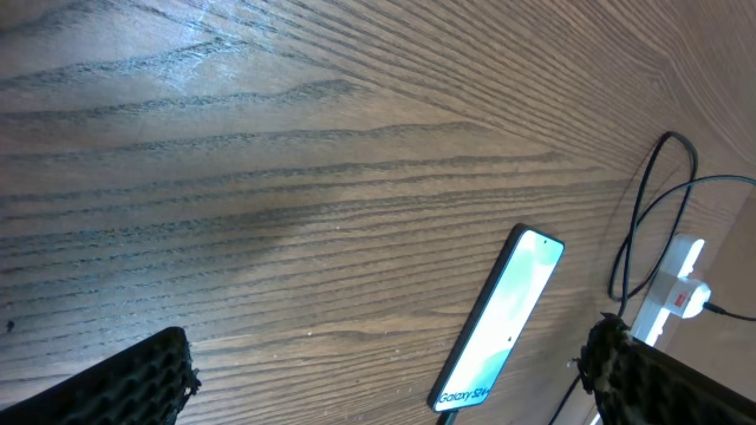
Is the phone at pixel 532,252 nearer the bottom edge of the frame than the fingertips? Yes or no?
No

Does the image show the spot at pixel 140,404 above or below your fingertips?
Below

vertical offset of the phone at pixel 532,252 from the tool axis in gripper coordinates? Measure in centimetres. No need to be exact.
8 down

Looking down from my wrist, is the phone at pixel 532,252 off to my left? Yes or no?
No

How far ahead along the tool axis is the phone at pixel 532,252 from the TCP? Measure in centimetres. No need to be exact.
17

